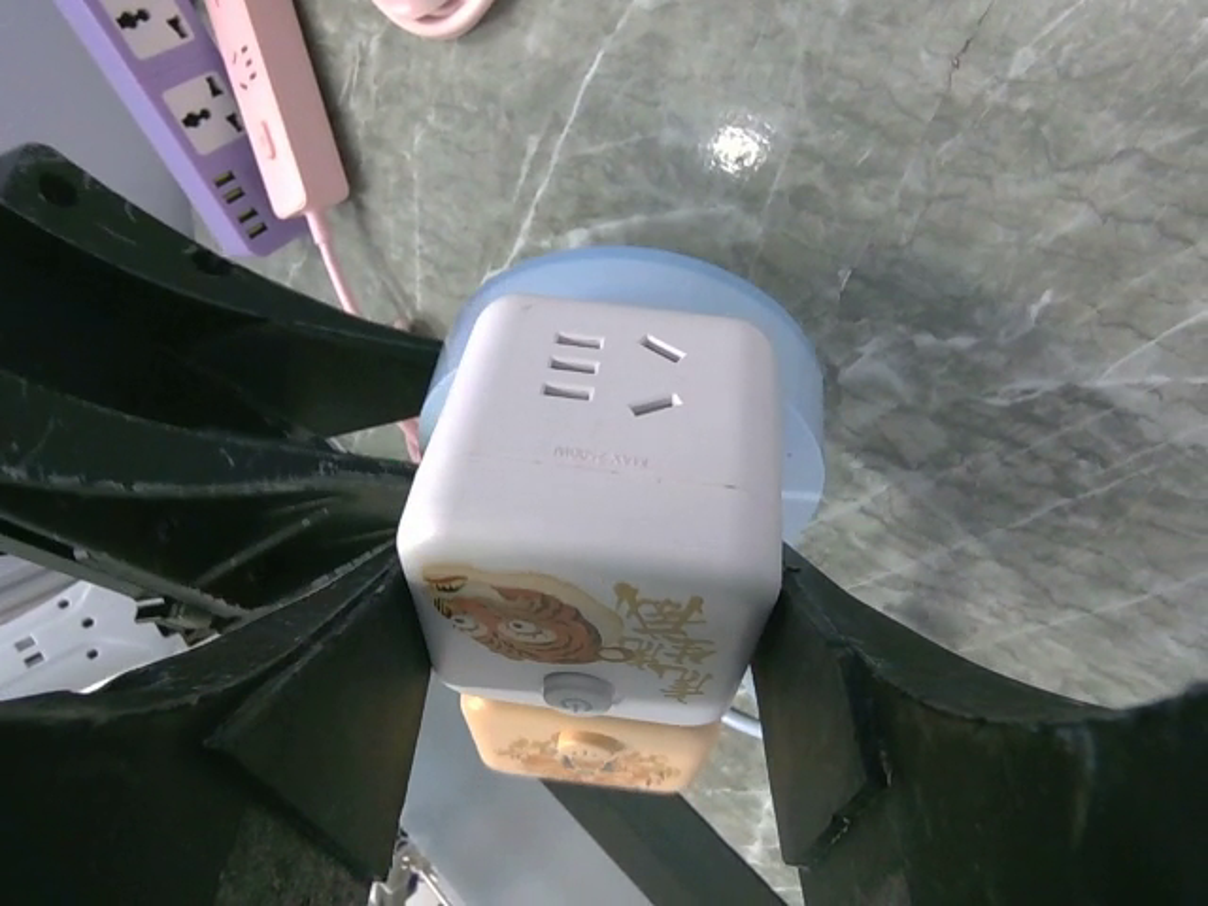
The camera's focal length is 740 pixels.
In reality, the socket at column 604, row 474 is 55 millimeters wide.
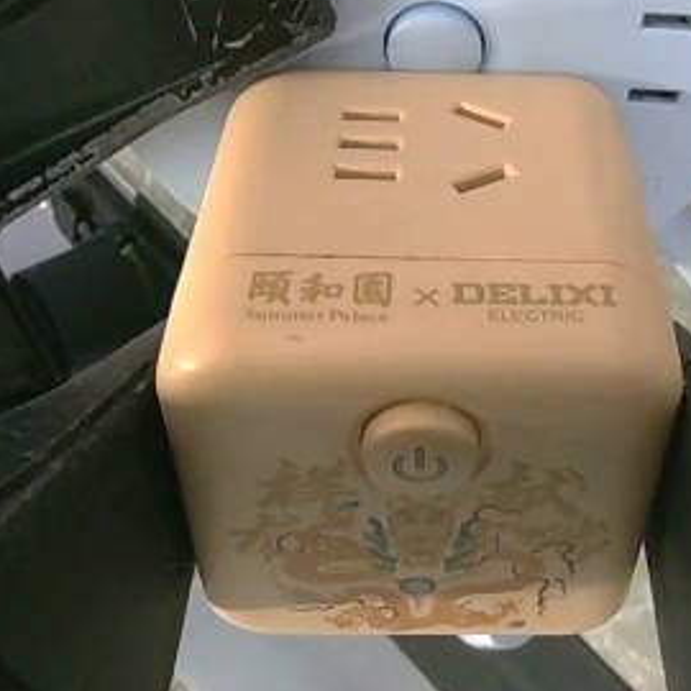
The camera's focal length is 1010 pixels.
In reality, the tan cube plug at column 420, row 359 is 55 millimeters wide.
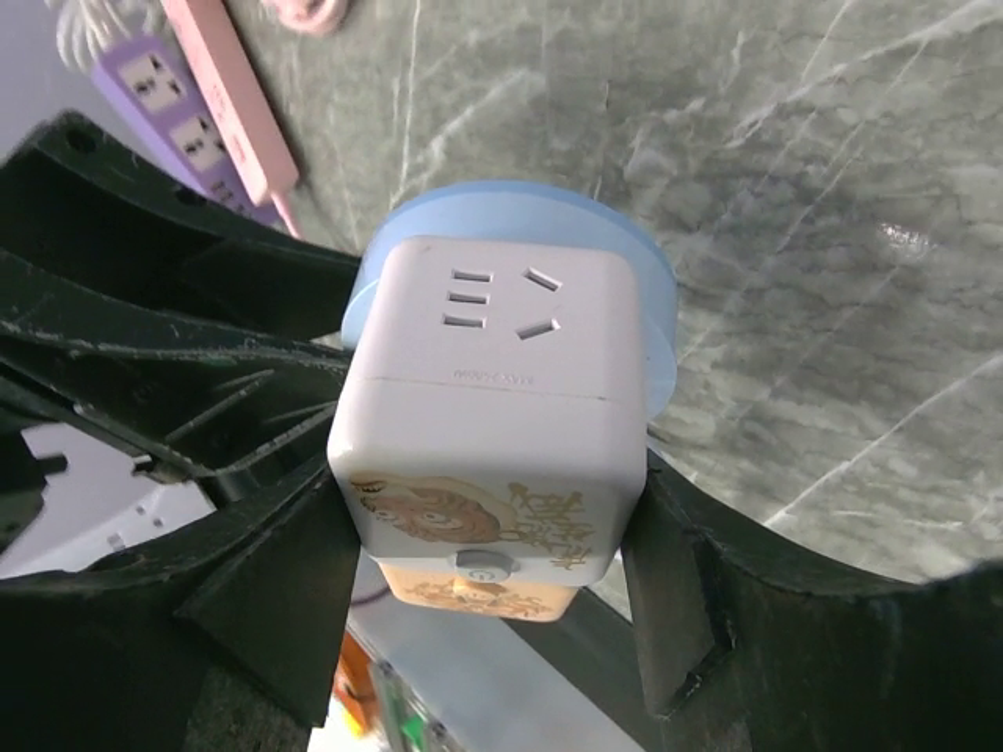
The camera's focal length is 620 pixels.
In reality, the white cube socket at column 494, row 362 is 54 millimeters wide.
